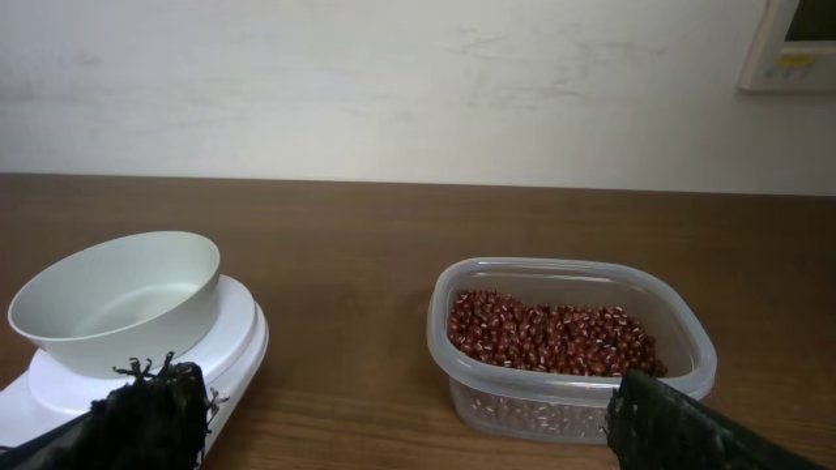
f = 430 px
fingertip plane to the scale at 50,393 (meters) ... 0.124
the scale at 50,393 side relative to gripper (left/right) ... left
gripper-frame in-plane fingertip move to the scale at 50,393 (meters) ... left by 0.229, down by 0.129
